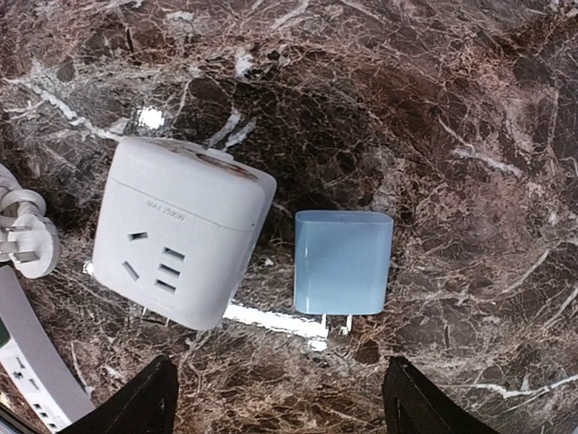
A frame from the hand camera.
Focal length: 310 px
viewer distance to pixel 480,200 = 14.0 cm
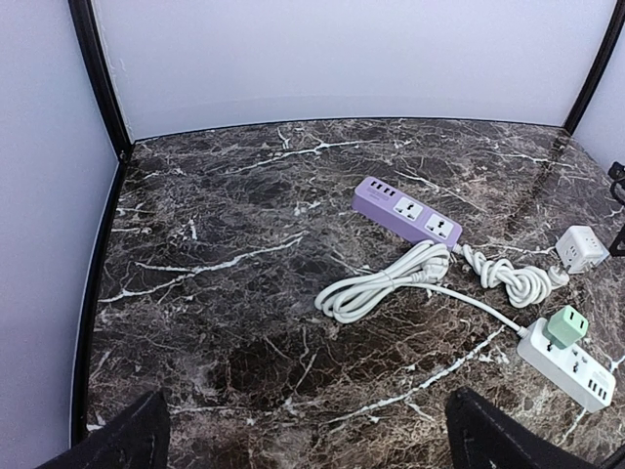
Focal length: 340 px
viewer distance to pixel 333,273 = 41.3 cm
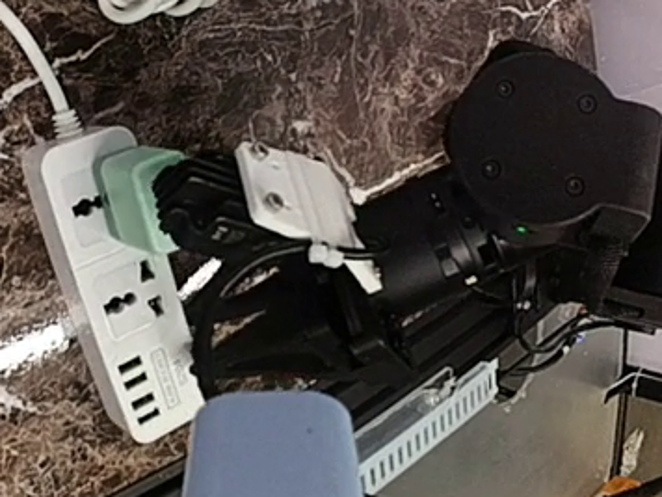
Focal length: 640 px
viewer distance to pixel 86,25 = 28.6 cm
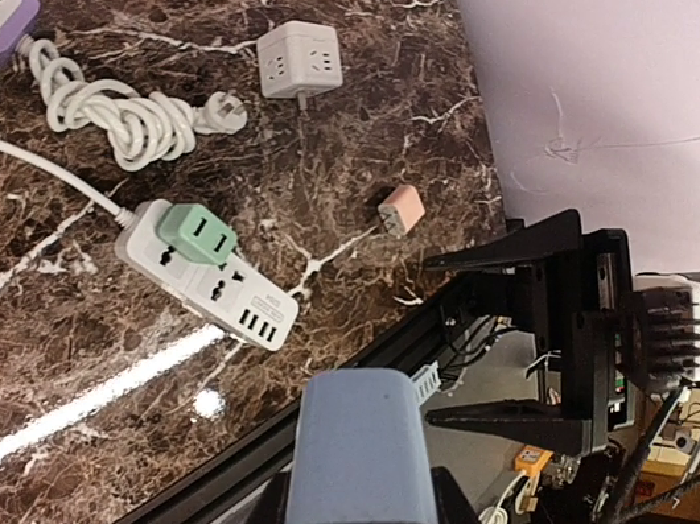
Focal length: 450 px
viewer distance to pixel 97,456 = 28.8 cm
